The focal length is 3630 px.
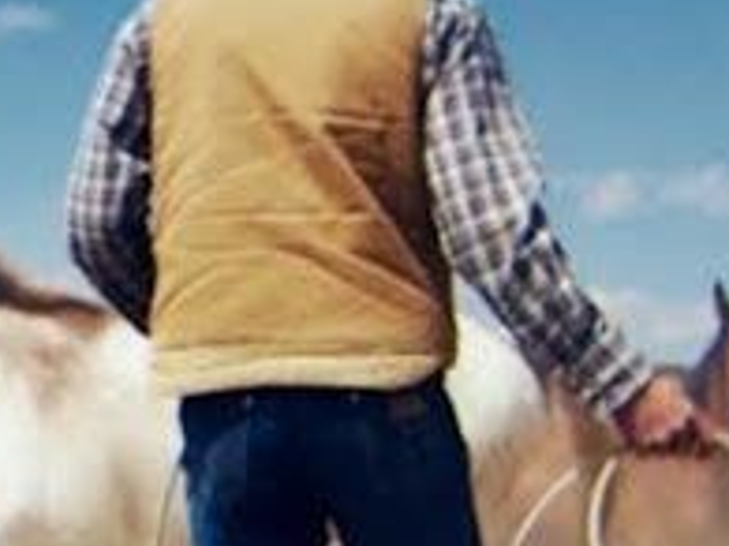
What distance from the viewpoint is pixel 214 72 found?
5.55 m

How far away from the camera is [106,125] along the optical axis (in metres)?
5.72

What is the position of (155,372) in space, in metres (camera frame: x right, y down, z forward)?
(-0.33, 0.15, 5.67)

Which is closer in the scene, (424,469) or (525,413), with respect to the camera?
(424,469)

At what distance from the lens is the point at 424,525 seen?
549 centimetres

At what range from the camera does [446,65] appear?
551cm

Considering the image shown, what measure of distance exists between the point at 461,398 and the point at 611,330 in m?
8.09

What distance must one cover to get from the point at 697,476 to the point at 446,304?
11927 millimetres

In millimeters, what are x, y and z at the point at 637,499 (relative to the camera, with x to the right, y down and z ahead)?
(1309, 1089, 17643)

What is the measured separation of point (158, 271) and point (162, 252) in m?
0.06

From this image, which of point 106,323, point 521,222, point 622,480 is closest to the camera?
point 521,222

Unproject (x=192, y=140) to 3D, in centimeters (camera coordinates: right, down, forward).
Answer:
(-26, -20, 559)

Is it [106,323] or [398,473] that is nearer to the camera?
[398,473]

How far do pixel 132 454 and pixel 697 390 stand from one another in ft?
16.7

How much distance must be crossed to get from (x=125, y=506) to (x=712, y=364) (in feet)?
16.3

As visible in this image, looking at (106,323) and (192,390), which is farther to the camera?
(106,323)

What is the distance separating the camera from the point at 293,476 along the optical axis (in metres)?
5.50

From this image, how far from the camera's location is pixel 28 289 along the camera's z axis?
505 inches

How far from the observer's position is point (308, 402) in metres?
5.48

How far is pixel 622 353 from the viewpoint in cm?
550

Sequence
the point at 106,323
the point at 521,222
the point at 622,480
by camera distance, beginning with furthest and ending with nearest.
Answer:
1. the point at 622,480
2. the point at 106,323
3. the point at 521,222

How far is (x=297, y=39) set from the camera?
5.50 metres

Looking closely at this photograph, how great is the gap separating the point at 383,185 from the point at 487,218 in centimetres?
18
